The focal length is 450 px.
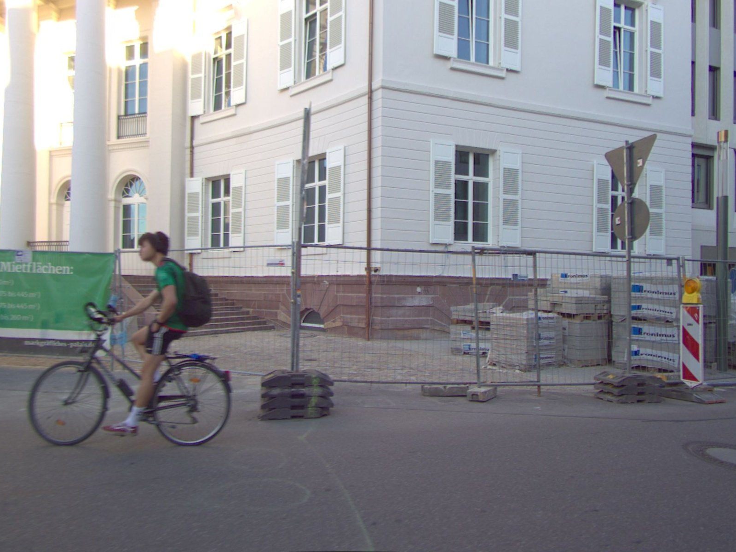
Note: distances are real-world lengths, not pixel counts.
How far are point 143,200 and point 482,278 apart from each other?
41.4 feet

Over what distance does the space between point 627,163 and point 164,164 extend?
1511cm

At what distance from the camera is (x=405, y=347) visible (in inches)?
409

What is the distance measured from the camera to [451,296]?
12827 mm

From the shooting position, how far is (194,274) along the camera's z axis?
377 centimetres

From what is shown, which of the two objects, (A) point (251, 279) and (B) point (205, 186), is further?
(B) point (205, 186)

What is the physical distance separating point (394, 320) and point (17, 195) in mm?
12556

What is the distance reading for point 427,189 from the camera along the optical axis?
492 inches

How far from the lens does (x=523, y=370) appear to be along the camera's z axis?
811 centimetres

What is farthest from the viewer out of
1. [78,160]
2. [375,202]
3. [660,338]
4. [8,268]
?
[78,160]

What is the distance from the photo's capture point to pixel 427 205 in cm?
1250

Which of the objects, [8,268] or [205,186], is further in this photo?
[205,186]

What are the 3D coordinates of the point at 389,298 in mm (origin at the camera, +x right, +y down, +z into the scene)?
(572, 578, 12130)

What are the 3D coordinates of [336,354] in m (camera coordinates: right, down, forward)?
(-0.69, 1.61, 9.66)

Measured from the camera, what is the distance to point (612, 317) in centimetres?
894

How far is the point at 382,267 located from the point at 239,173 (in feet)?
22.6

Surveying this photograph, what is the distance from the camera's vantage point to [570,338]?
351 inches

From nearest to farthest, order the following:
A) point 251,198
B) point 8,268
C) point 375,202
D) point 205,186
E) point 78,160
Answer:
point 8,268 < point 375,202 < point 78,160 < point 251,198 < point 205,186

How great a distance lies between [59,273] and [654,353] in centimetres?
1067

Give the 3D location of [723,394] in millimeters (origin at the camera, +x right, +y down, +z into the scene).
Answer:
(4965, 1592, 6577)

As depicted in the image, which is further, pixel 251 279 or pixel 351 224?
pixel 251 279

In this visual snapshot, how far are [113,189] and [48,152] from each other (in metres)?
3.57

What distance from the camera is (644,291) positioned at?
8662 millimetres
